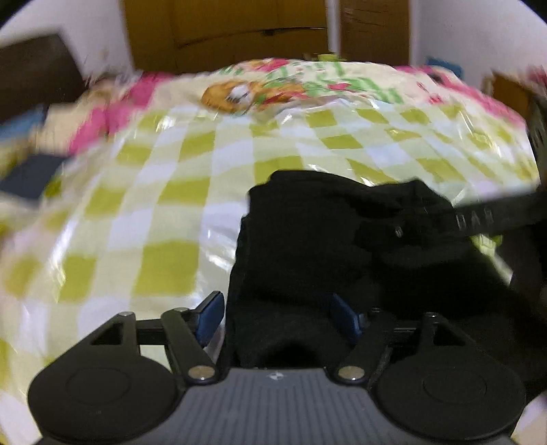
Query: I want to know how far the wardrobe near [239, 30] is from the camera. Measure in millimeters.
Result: Approximately 1508 mm.
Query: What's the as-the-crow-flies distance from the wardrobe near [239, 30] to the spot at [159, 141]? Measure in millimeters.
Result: Roughly 1856 mm in a straight line.
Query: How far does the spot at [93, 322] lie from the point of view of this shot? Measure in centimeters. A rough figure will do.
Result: Roughly 15 cm.
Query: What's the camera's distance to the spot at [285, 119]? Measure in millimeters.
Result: Its depth is about 431 mm.
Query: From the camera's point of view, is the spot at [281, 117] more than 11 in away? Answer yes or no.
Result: yes
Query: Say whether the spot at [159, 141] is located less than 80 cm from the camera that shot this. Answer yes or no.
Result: yes
